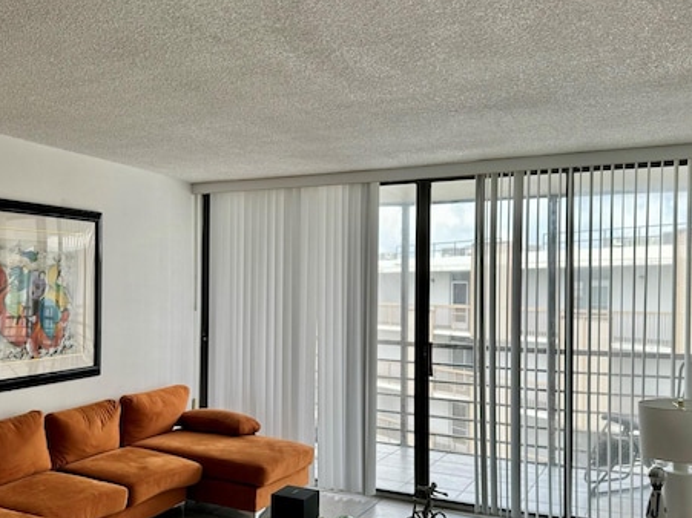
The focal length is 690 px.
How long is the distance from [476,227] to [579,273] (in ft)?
2.47

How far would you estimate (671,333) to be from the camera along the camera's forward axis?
14.7ft

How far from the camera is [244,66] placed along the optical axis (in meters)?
2.88

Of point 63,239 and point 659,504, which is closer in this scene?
point 659,504

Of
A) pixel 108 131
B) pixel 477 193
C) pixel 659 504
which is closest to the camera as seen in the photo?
pixel 659 504

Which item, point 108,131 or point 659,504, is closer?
point 659,504

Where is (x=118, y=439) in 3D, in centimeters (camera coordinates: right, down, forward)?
(-160, 127, 473)

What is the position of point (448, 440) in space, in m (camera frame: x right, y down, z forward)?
(0.78, 1.39, 5.31)

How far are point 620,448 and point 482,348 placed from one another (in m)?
1.06

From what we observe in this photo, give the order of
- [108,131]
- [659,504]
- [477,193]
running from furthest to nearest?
[477,193]
[108,131]
[659,504]

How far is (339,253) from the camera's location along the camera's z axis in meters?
5.47

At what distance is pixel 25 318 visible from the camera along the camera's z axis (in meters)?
4.29

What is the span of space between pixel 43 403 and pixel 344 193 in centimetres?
268

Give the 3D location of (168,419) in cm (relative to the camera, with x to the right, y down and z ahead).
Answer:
(-136, 122, 516)

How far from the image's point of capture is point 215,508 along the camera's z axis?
4.91 m

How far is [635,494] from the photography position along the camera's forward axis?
14.9 feet

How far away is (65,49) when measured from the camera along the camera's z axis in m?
2.65

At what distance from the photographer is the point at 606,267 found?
4625mm

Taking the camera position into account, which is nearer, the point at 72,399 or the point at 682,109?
the point at 682,109

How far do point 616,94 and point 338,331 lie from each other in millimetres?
2812

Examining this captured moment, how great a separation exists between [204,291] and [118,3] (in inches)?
156

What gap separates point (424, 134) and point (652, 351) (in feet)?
6.59

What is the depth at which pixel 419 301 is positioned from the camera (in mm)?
5211
